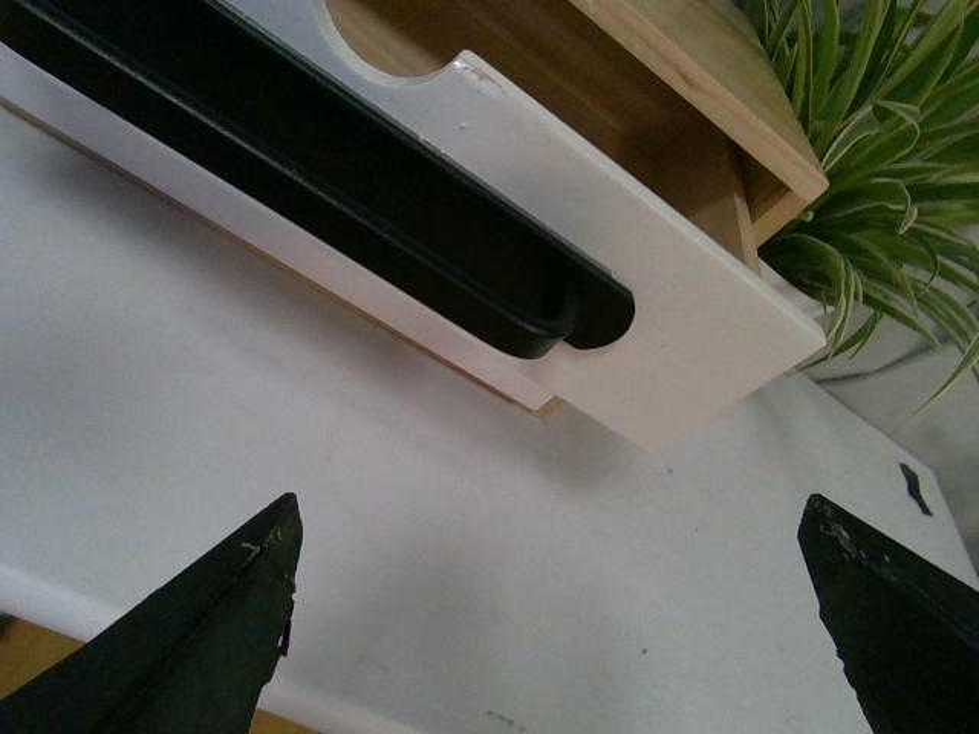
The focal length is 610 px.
Question: A helper must lay a rope straight from the camera to one object. Which requires the longest rope, the leafy green plant or the black handle?
Answer: the leafy green plant

Question: Filling the blank in 'the leafy green plant is to the ___ of the black handle', which word makes it false, right or left?
Answer: left

Question: In an upside-down mirrored copy of this picture, flipped only top to bottom, which half holds the leafy green plant: right or left?
Answer: right

Question: If a robot cleared objects in order of distance from the camera, nearest first, would the black handle be cleared before the leafy green plant?
Answer: yes

Question: If I poke the black handle on its right side, will it slide toward the centre of the photo?
Answer: no

